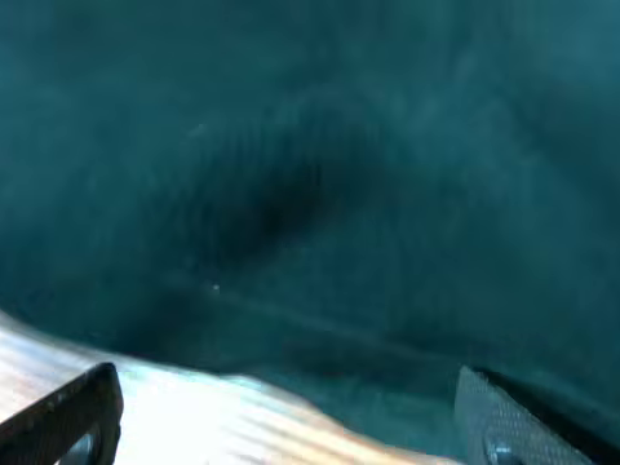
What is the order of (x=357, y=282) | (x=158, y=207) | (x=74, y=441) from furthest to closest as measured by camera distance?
(x=158, y=207), (x=357, y=282), (x=74, y=441)

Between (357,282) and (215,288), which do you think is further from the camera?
(215,288)

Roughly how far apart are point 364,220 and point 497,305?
0.044m

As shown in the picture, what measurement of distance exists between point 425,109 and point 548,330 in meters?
0.069

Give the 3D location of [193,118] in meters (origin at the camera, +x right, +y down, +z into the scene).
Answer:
(-0.039, -0.038, 0.139)

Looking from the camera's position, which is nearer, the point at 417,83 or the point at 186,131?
the point at 417,83

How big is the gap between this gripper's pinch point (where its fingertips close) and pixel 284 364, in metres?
0.052

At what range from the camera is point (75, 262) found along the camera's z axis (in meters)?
0.165

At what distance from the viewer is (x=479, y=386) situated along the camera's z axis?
86 mm

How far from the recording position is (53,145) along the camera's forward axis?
161mm

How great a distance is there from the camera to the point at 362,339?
133mm

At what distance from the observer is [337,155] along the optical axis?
0.415 feet

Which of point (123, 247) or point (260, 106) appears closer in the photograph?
point (260, 106)

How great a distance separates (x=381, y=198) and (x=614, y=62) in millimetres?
65

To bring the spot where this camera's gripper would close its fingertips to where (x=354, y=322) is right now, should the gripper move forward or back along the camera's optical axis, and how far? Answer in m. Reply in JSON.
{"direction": "forward", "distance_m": 0.038}

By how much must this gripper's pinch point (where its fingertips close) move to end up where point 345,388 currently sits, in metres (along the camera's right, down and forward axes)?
(0.015, 0.017, 0.044)

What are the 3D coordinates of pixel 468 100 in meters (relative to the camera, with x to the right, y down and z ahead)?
(0.042, -0.035, 0.112)

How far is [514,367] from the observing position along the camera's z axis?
0.401ft

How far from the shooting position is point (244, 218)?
142mm

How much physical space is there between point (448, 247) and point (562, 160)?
0.118ft

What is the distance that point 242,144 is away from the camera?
13.6 cm

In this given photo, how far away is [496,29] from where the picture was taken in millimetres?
109

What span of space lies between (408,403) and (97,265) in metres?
0.126

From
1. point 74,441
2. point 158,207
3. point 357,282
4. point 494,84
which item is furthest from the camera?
point 158,207

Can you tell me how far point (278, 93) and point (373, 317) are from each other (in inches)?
2.97

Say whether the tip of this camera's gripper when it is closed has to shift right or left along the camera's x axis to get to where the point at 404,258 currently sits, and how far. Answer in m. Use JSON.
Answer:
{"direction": "right", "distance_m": 0.031}

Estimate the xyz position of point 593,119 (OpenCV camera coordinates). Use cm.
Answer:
(7.0, -2.8, 10.5)
